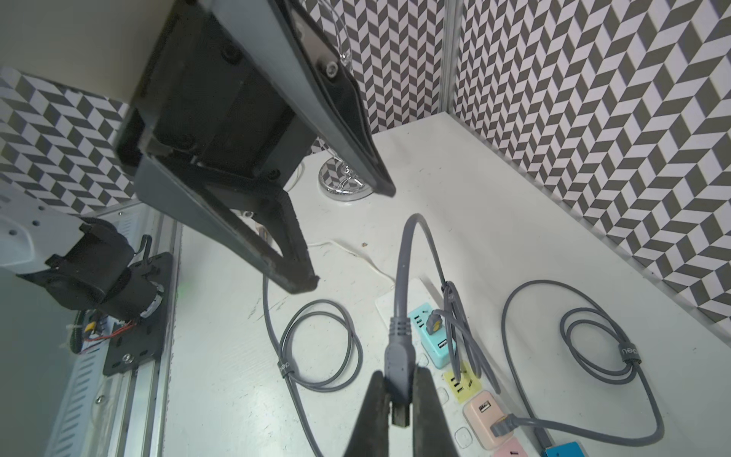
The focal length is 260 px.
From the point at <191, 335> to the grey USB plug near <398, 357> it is 42.7 cm.
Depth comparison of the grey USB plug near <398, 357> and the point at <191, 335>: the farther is the point at <191, 335>.
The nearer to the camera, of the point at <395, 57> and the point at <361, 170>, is the point at <361, 170>.
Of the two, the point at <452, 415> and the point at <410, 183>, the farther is the point at <410, 183>.
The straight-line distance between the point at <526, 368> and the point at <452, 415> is 13.1 cm.
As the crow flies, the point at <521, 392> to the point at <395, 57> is 67.8 cm.
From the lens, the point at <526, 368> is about 34.9 cm away.
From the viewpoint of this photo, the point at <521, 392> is 32.8 cm away.
